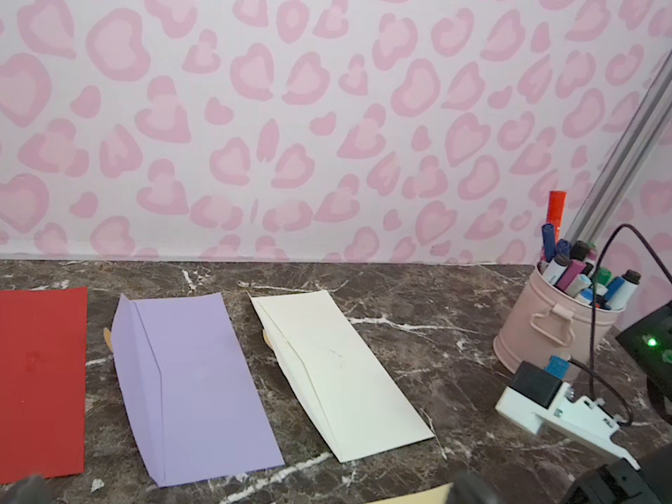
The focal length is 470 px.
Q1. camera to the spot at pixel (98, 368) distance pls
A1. It's roughly 43.0 centimeters from the lens.

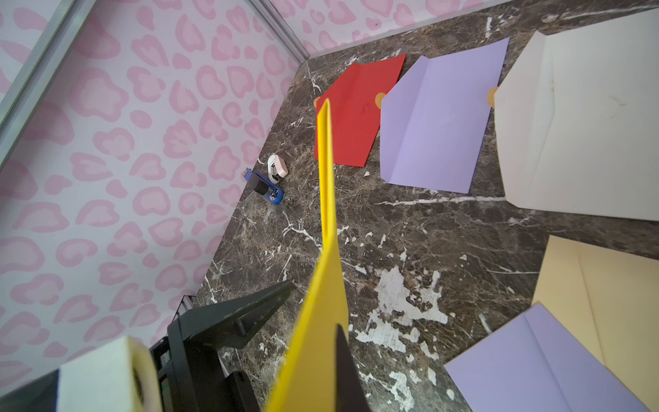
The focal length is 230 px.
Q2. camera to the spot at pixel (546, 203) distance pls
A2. It's roughly 24.2 centimeters from the lens.

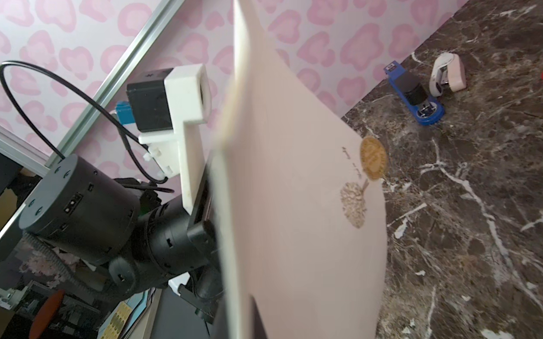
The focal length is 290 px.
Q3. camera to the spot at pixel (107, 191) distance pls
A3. It's roughly 18.3 centimeters from the lens.

